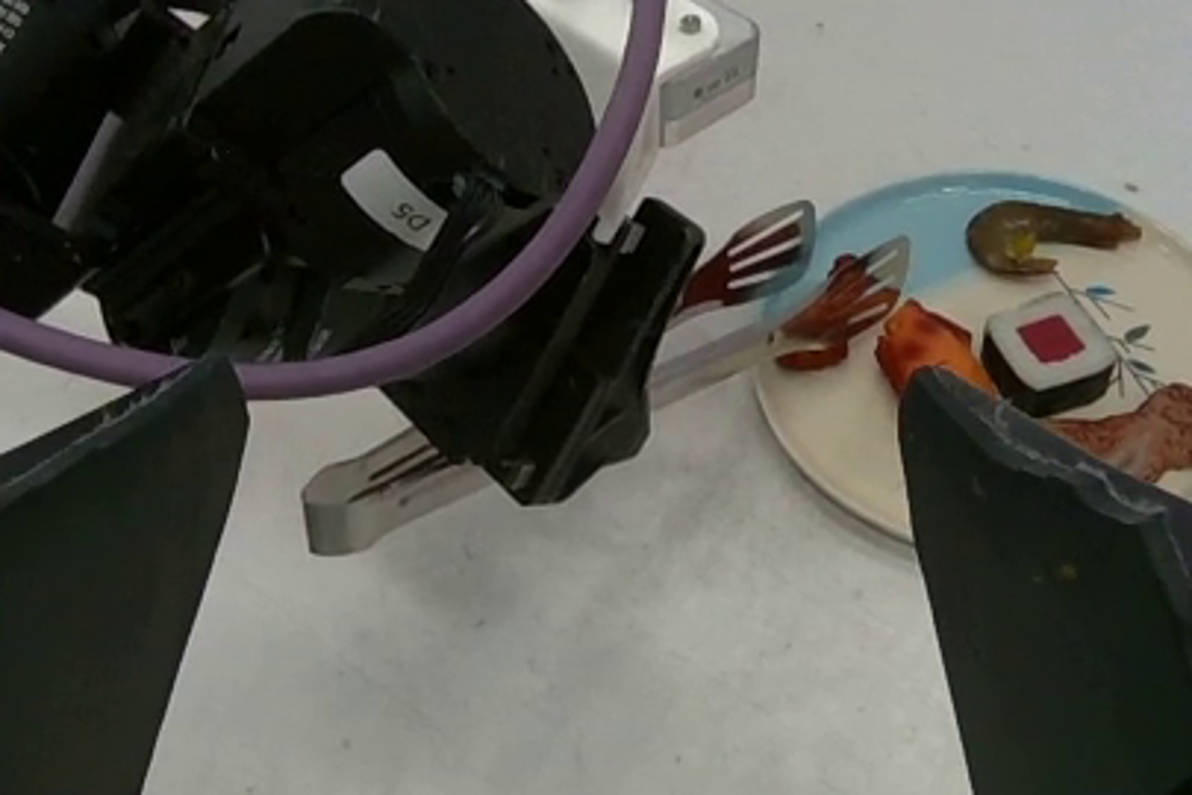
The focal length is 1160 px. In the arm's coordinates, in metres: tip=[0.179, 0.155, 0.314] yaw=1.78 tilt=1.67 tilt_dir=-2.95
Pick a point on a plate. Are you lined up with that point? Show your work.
Plate: at (1155, 292)
Where the gripper would land if it went straight down: below the image
Gap right in the image: about 0.198 m
Gap up in the image: about 0.255 m
Image right, in the arm's axes = (cos(yaw), sin(yaw)) = (cos(1.78), sin(1.78)) = (-0.208, 0.978)
Image up, in the arm's axes = (-sin(yaw), cos(yaw)) = (-0.978, -0.208)
Move = gap right * image right + gap up * image up = 0.198 * (-0.208, 0.978) + 0.255 * (-0.978, -0.208) = (-0.291, 0.141) m
Goal = tip + move = (0.179, 0.155) + (-0.291, 0.141) = (-0.112, 0.296) m
Distance to move = sqrt((-0.291)^2 + 0.141^2) = 0.323 m
Lined up (within 0.02 m)? 0.323 >= 0.02, so no
